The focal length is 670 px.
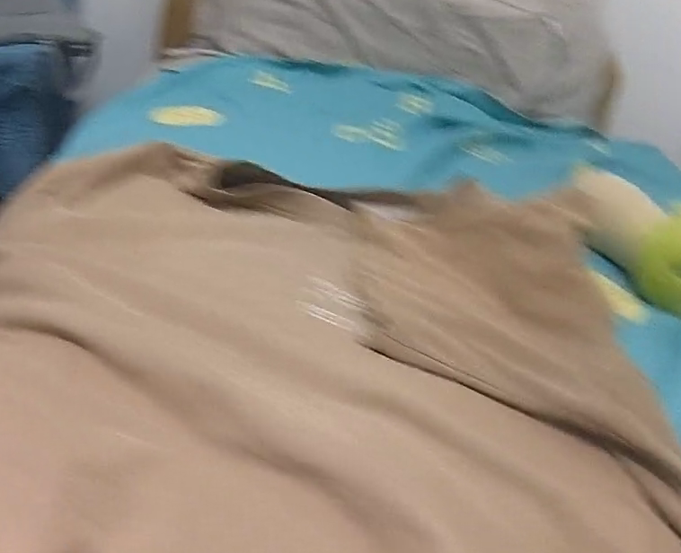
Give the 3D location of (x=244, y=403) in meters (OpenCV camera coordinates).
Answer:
(-0.041, 0.054, 0.282)

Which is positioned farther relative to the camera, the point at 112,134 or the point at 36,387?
the point at 112,134

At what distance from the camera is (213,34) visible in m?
1.013

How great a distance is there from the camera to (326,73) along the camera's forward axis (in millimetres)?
944

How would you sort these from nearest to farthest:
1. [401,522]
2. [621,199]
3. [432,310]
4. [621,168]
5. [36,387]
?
[401,522] → [36,387] → [432,310] → [621,199] → [621,168]

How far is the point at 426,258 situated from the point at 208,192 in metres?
0.164

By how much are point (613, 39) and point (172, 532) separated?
53.00 inches

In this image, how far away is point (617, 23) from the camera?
4.059 ft

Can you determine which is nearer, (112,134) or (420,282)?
(420,282)

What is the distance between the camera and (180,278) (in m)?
0.382

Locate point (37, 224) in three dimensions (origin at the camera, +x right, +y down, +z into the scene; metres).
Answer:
(-0.207, -0.043, 0.429)

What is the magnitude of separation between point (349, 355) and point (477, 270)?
6.25 inches

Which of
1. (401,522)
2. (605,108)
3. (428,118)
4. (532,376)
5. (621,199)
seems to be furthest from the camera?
(605,108)

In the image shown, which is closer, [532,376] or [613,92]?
[532,376]

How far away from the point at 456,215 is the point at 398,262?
0.087 metres

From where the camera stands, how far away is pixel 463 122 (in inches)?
33.27

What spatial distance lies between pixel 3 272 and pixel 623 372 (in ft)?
1.248

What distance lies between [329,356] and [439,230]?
0.203 m

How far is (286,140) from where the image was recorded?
26.12 inches

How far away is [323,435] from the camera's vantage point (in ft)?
0.903

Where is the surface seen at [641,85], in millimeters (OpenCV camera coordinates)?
(641, -437, 1304)

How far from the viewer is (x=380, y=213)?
0.510 metres

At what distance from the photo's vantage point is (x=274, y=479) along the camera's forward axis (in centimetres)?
25.4
